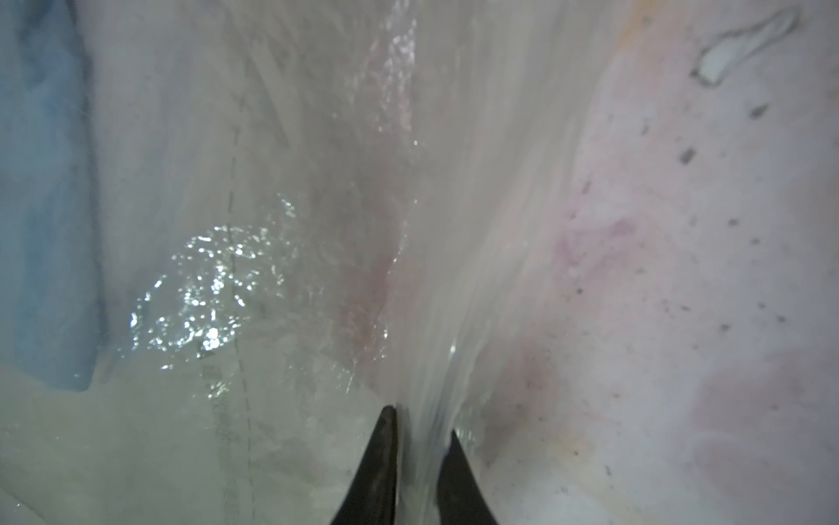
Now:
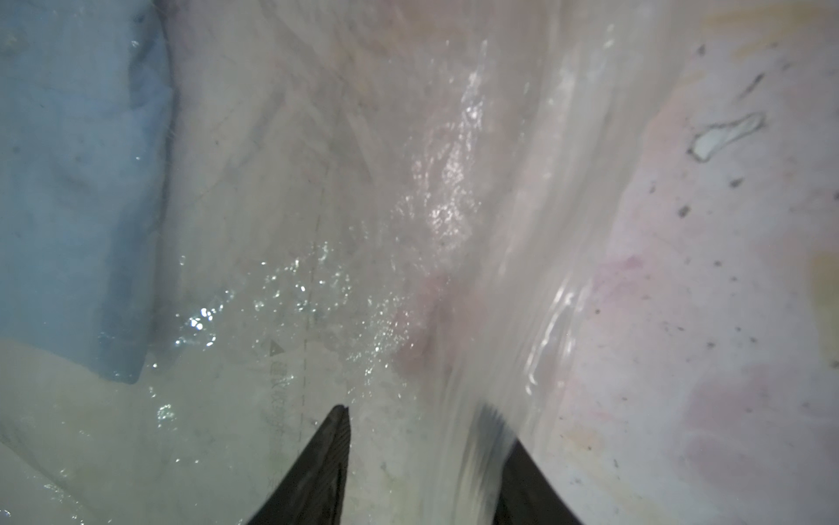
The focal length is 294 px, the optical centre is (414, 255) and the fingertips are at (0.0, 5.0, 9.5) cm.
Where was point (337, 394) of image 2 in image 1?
[283, 396]
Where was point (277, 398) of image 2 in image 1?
[218, 404]
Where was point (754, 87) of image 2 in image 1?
out of view
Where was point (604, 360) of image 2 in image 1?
[591, 350]
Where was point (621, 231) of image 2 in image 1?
[605, 188]
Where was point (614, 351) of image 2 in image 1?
[602, 339]
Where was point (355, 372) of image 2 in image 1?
[298, 371]
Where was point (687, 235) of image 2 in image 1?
[692, 187]
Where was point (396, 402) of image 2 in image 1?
[347, 402]
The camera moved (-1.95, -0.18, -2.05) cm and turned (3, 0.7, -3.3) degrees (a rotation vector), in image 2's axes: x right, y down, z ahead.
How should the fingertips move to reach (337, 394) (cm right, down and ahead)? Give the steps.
Same point in image 1: (283, 396)
Lens distortion: small
Corrected for the turn = (283, 396) rotated by (-3, -0.7, 3.3) degrees = (266, 408)
Parallax in x = 266 - 337 = -71 px
Pixels from centre = 266 - 414 = -148 px
Depth = (focal length × move right - pixels from centre × move ahead) / parallax = (294 × (-1.95) - (-148) × (-2.05)) / (-71) = (-573.3 - 303.4) / (-71) = -876.7 / (-71) = 12.3 cm
Right of the camera ≈ -3.3 cm
Down from the camera ≈ 5.4 cm
Offset = (right, down, depth) - fingertips = (-3.3, 5.4, 12.3) - (0.0, 5.0, 9.5) = (-3.3, 0.4, 2.8) cm
Would closing now pinch that exact spot? no
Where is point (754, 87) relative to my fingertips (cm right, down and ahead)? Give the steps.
Same point in image 1: out of view, so can't triangulate
Depth ≈ 8.1 cm
Right of the camera ≈ 9.4 cm
Down from the camera ≈ -4.4 cm
Offset = (right, down, depth) - fingertips = (9.4, -4.4, 8.1) - (0.0, 5.0, 9.5) = (9.4, -9.4, -1.4) cm
Would closing now pinch that exact spot? no
